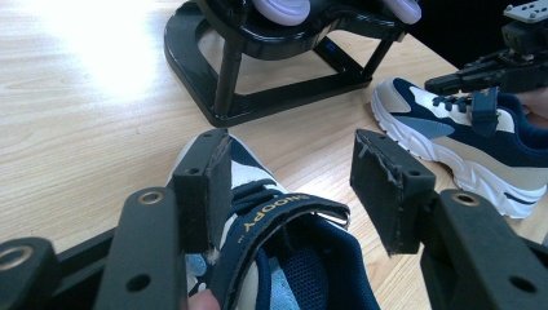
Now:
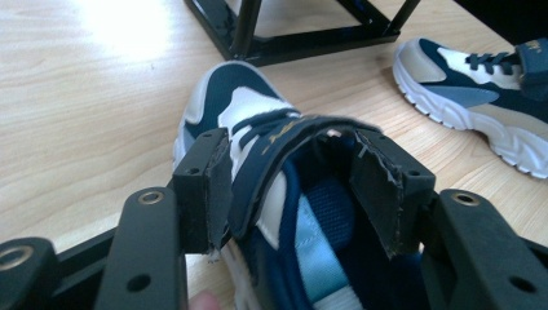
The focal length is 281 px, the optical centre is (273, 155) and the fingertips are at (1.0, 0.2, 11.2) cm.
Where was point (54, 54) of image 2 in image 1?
[43, 127]
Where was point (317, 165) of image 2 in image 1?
[294, 240]
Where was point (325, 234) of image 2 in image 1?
[301, 306]
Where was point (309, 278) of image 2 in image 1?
out of view
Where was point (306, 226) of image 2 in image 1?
[283, 300]
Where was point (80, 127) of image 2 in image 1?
[66, 202]
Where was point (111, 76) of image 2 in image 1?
[98, 144]
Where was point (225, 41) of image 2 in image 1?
[207, 102]
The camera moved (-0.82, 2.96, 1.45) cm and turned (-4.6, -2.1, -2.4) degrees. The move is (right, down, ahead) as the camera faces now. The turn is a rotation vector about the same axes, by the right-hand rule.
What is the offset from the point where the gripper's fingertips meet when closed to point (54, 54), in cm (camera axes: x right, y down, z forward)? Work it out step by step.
In image 1: (43, 127)
Lens distortion: small
Corrected for the turn = (43, 127) rotated by (4.6, 2.1, 2.4) degrees = (59, 96)
Shift in y = 96 - 54 = 42 px
Pixels from centre = 96 - 155 = -59 px
Depth = (focal length * move down - pixels from centre * move ahead) / shift = (281 * 2.96 - (-59) * 1.45) / 42 = (831.76 - (-85.55)) / 42 = 917.31 / 42 = 21.8 cm
Right of the camera = (x - centre x) * depth / focal length = (54 - 273) * 21.8 / 281 = -17.0 cm
Down from the camera = (y - centre y) * depth / focal length = (54 - 155) * 21.8 / 281 = -7.8 cm
From the fingertips = (right, down, depth) - fingertips = (-17.0, -7.8, 21.8) - (1.0, 0.2, 11.2) = (-18.0, -8.0, 10.6) cm
Between the fingers? no
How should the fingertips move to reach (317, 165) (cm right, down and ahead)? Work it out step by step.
In image 1: (294, 240)
Lens distortion: small
Corrected for the turn = (294, 240) rotated by (4.6, 2.1, 2.4) degrees = (301, 217)
Shift in y = 217 - 165 = 52 px
Pixels from centre = 217 - 155 = 62 px
Depth = (focal length * move down - pixels from centre * move ahead) / shift = (281 * 2.96 - 62 * 1.45) / 52 = (831.76 - 89.9) / 52 = 741.86 / 52 = 14.3 cm
Right of the camera = (x - centre x) * depth / focal length = (317 - 273) * 14.3 / 281 = 2.2 cm
Down from the camera = (y - centre y) * depth / focal length = (165 - 155) * 14.3 / 281 = 0.5 cm
From the fingertips = (right, down, depth) - fingertips = (2.2, 0.5, 14.3) - (1.0, 0.2, 11.2) = (1.2, 0.3, 3.1) cm
Between the fingers? no
